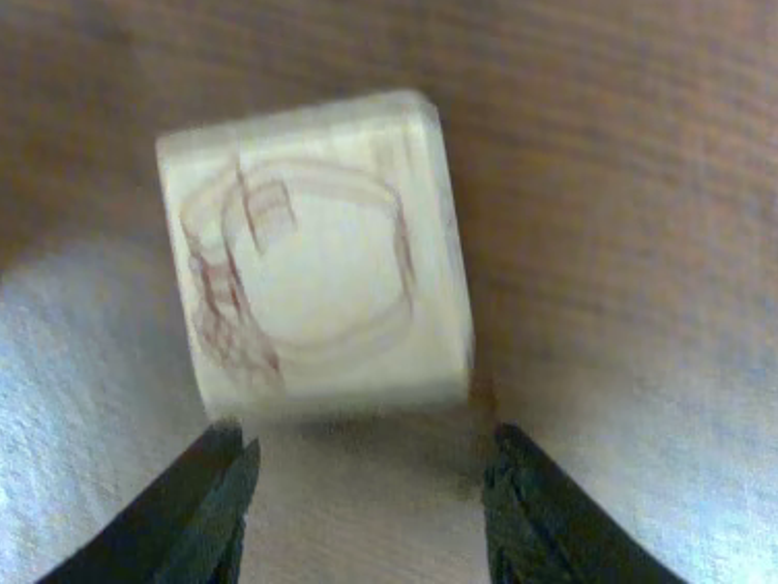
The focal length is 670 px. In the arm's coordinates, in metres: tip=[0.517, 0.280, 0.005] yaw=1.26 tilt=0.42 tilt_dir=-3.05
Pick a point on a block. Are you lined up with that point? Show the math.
Block: at (311, 212)
Where the gripper would land: (370, 436)
Error right in the picture ≈ -0.001 m
Error up in the picture ≈ 0.035 m
Picture right, in the arm's axes = (cos(yaw), sin(yaw)) = (cos(1.26), sin(1.26)) = (0.306, 0.952)
Picture up, in the arm's axes = (-sin(yaw), cos(yaw)) = (-0.952, 0.306)
Move = error right · picture right + error up · picture up = -0.001 · (0.306, 0.952) + 0.035 · (-0.952, 0.306) = (-0.034, 0.010) m
New position = tip + move = (0.517, 0.280) + (-0.034, 0.010) = (0.483, 0.290) m
Distance to move = √((-0.034)² + 0.010²) = 0.035 m
Lined up (within 0.02 m)? 0.035 ≥ 0.02, so no
